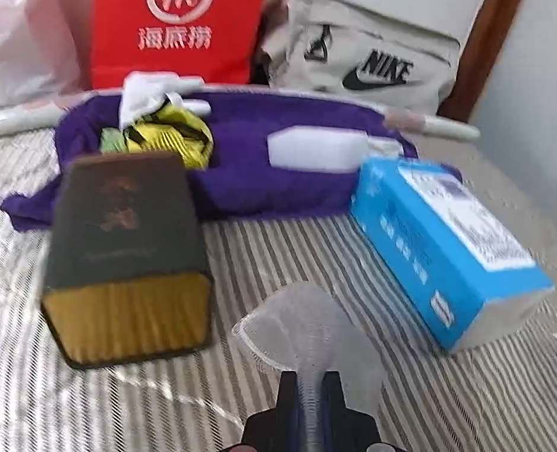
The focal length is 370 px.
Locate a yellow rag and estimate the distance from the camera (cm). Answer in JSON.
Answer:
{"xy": [170, 134], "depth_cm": 26.5}

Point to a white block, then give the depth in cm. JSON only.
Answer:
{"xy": [313, 148], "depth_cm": 31.8}

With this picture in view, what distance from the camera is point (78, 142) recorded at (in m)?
0.282

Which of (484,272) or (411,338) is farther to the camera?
(411,338)

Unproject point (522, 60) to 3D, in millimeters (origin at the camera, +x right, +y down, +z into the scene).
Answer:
(481, -368, 576)

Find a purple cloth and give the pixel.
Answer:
(254, 162)

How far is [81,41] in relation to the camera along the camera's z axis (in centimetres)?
42.2

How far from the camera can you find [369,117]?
45.2 cm

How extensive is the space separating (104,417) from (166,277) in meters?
0.080

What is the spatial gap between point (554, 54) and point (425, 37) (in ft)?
0.918

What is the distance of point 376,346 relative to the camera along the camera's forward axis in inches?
8.20

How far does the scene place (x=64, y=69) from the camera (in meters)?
0.396

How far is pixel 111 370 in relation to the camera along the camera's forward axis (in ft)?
0.551

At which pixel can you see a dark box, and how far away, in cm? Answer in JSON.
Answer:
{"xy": [123, 256], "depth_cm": 14.8}

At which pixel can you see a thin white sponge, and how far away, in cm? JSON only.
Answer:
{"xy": [301, 329], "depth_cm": 14.6}

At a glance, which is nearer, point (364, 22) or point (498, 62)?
point (364, 22)

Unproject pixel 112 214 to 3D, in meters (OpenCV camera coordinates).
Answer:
(-0.082, -0.008, 0.169)

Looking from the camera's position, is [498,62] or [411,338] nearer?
[411,338]

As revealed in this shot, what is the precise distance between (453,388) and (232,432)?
5.40 inches

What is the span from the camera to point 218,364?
18.4 centimetres

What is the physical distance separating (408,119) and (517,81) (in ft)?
1.059

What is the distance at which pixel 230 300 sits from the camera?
221 millimetres
